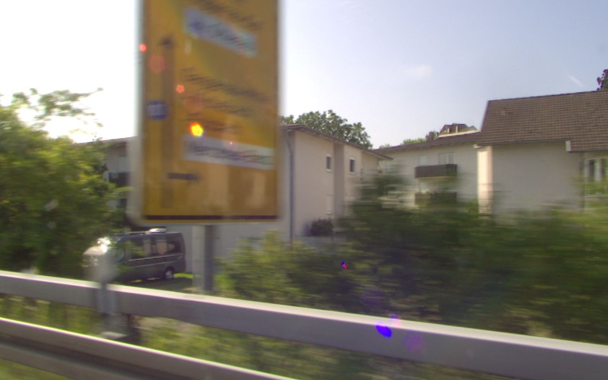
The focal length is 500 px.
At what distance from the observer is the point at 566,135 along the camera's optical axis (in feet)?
82.0

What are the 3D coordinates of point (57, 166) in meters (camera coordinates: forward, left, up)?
(7.32, 3.66, 0.33)

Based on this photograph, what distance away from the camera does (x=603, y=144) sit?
23.4 meters

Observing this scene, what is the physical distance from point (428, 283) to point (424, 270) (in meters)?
0.20

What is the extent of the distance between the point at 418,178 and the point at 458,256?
5144cm

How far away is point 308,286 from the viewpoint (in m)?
5.27

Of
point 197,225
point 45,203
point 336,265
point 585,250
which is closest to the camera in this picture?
point 585,250

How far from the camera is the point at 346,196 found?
114ft

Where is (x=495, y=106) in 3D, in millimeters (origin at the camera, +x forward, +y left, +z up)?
(30421, -11325, 4740)

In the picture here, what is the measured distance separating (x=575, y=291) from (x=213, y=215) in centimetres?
345

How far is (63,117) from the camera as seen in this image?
833cm

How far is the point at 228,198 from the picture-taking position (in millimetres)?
5640

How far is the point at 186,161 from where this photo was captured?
5.13m

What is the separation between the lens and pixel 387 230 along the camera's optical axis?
4606mm

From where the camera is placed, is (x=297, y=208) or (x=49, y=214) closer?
(x=49, y=214)

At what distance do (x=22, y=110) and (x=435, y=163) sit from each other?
49904 mm

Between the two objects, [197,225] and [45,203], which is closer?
[197,225]

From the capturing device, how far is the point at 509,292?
14.7 feet

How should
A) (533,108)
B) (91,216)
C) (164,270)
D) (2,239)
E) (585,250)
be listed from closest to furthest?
(585,250), (2,239), (91,216), (164,270), (533,108)

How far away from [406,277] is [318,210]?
27.7 metres

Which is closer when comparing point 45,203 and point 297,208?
point 45,203

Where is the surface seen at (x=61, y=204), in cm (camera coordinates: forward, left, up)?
(789, 389, -22)

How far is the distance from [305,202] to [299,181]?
147 centimetres
